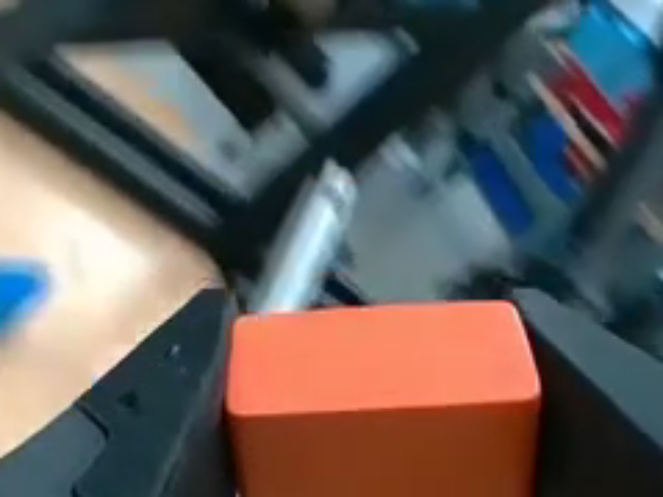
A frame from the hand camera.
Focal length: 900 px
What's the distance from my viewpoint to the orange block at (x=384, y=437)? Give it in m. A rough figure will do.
0.09 metres

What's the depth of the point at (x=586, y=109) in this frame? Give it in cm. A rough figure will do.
410 centimetres

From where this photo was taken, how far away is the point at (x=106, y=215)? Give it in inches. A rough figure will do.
21 inches

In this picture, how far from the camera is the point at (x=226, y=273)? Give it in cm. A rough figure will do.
60 centimetres

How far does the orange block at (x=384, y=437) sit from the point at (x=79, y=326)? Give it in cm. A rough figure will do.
37 centimetres

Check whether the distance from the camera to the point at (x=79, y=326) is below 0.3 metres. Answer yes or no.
no

